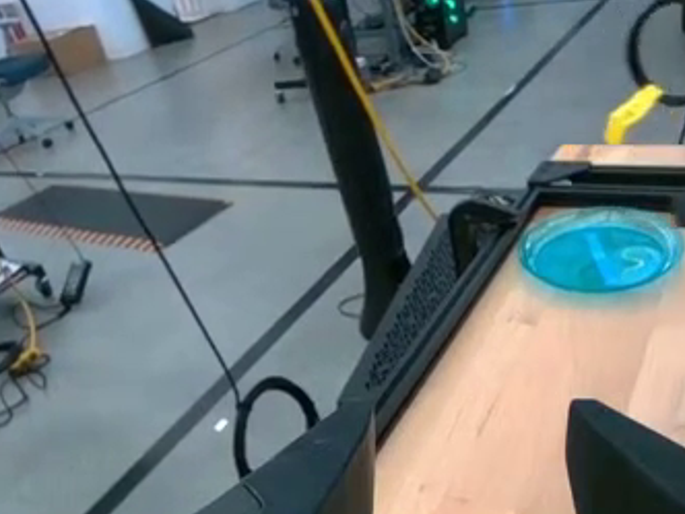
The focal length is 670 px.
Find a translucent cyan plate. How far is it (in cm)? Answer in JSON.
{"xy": [597, 252], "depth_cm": 65.3}
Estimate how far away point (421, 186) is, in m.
3.088
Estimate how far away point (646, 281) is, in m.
0.603
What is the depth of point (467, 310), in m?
0.615
